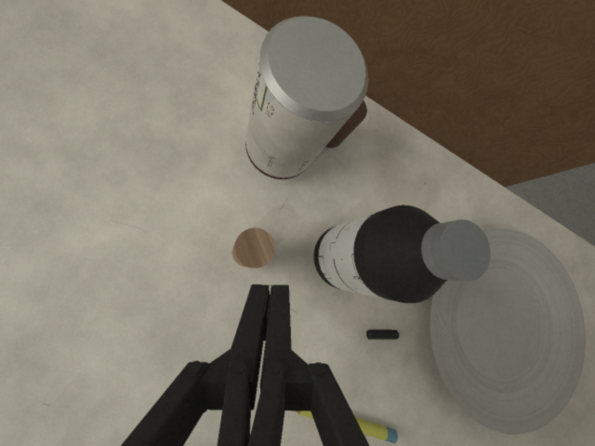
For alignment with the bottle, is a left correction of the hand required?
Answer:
No.
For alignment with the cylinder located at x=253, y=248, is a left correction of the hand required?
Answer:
Yes.
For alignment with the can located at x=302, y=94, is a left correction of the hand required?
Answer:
No.
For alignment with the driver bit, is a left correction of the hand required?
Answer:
No.
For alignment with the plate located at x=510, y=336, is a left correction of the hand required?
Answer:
No.
